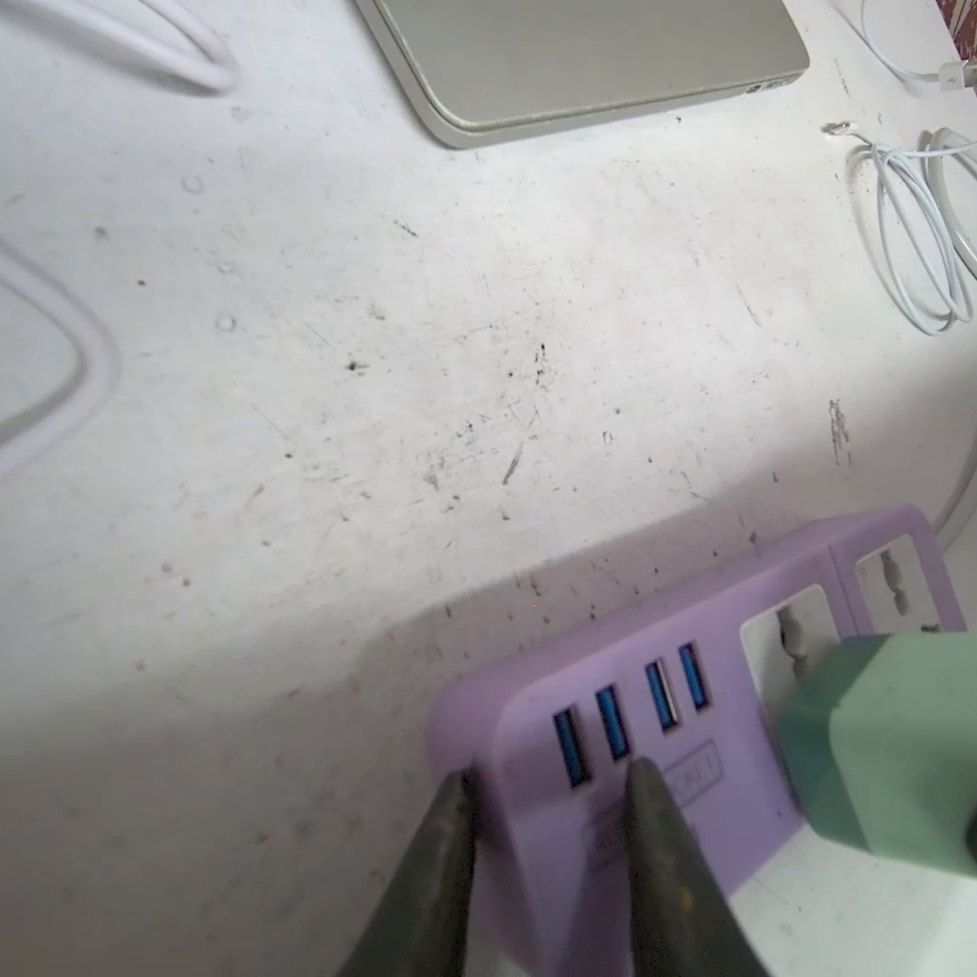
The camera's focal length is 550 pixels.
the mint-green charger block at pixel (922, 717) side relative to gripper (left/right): right
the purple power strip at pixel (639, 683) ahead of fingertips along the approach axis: 1.3 centimeters
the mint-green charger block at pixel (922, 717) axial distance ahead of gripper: 0.7 centimeters
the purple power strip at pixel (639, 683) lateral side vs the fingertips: right
